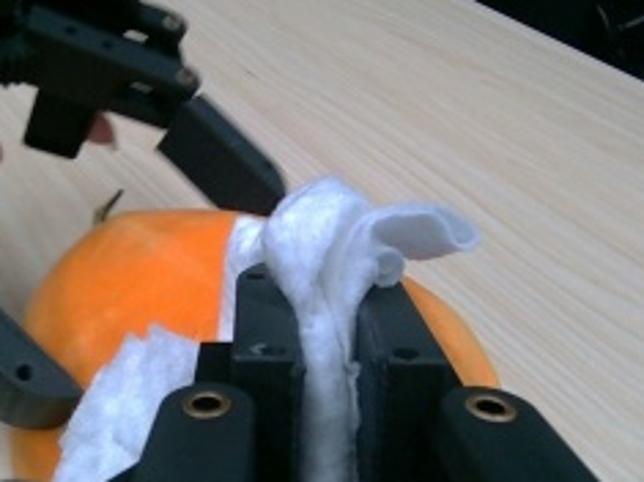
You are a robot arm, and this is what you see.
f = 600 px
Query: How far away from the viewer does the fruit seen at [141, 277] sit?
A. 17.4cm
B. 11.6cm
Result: B
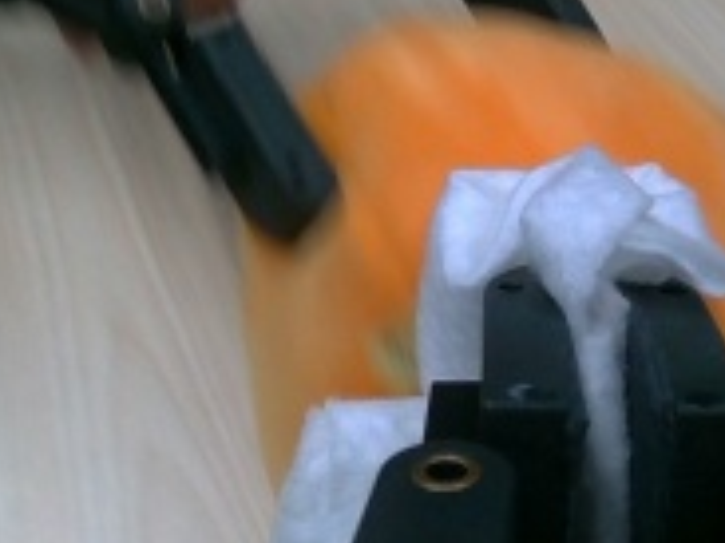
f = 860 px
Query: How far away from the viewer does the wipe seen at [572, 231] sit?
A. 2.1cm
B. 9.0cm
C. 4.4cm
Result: B
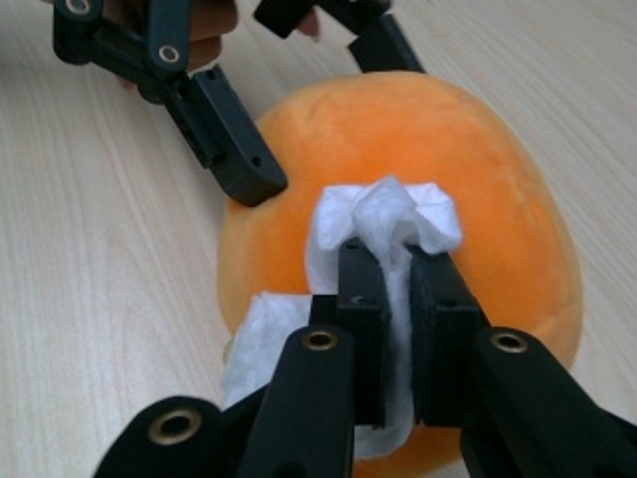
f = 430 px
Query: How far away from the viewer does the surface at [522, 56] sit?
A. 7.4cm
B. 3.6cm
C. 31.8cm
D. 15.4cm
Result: C
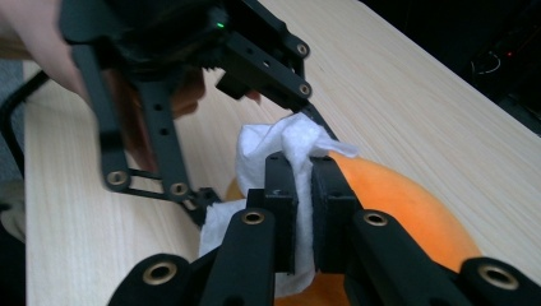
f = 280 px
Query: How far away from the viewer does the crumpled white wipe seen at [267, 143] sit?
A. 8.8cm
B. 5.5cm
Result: A
